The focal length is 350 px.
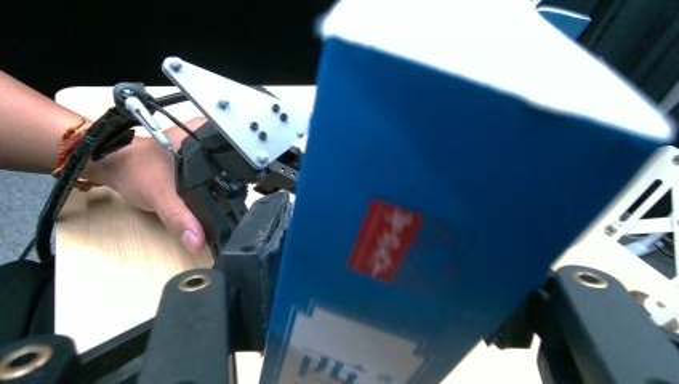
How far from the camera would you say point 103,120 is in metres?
0.235

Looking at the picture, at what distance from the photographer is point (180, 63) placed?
172 millimetres

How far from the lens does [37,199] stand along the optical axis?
1.371m

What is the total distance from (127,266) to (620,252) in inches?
21.91

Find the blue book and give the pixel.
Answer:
(449,208)

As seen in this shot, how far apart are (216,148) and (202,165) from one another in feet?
0.063

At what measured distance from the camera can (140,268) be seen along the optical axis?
0.271 m

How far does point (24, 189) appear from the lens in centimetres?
139.0

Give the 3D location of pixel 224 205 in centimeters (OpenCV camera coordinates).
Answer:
(-7.5, 0.9, 23.1)

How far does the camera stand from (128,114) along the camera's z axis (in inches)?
8.90

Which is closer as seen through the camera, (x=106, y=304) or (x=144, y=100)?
(x=144, y=100)

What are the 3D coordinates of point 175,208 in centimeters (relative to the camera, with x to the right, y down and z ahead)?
(-11.1, 1.2, 23.5)

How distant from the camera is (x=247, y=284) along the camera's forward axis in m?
0.072

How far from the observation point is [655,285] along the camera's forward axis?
0.406m

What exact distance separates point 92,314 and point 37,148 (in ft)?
0.440

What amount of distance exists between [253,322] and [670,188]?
421mm

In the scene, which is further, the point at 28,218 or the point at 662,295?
the point at 28,218

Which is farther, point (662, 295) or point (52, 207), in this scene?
point (662, 295)
